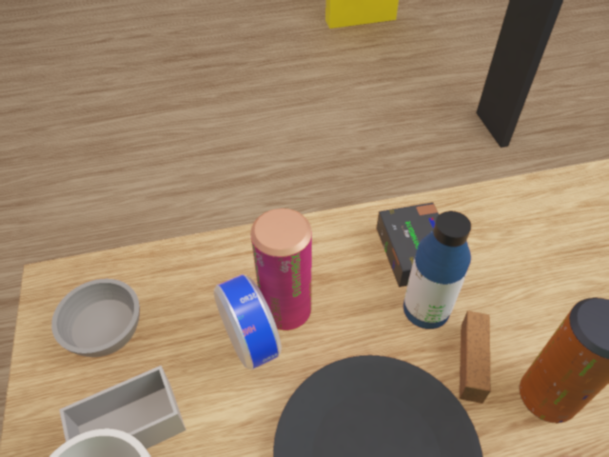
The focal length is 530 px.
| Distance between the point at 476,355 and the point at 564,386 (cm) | 8.2 |
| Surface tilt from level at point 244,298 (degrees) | 2 |
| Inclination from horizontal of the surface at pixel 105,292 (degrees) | 71 |
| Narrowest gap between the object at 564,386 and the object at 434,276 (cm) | 8.6 |
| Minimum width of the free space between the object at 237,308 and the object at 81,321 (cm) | 7.8 |
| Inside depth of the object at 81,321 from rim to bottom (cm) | 2.3 |
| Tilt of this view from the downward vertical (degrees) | 40 |
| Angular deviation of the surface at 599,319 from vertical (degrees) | 90 |
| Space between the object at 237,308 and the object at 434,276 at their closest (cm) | 13.8 |
